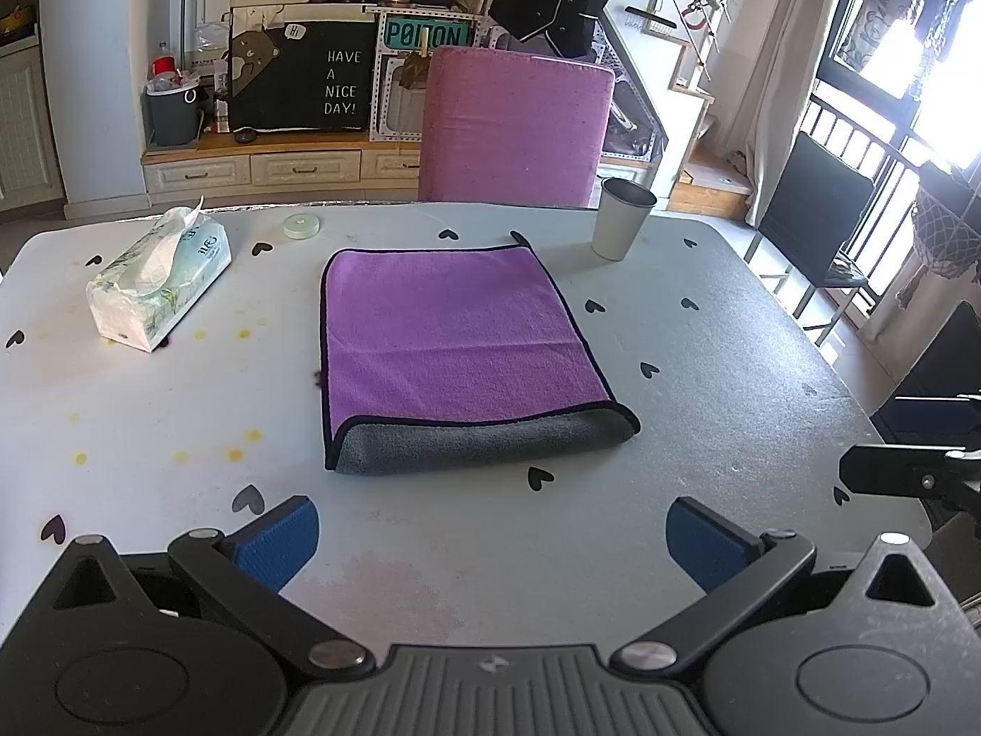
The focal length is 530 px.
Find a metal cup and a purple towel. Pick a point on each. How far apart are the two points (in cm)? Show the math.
Metal cup: at (621, 219), depth ≈ 68.8 cm
Purple towel: at (455, 337), depth ≈ 56.5 cm
Offset in the image plane ≈ 27.8 cm
Depth offset = 68.8 - 56.5 = 12.3 cm
Straight-line distance = √(offset in the image plane² + depth offset²) = √(27.8² + 12.3²) = 30.4 cm
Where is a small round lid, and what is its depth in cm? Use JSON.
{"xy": [301, 226], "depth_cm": 64.8}
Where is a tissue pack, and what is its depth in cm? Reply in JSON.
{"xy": [159, 284], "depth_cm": 46.0}
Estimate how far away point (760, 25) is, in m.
2.267
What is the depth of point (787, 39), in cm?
218.2
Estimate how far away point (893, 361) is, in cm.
204.6
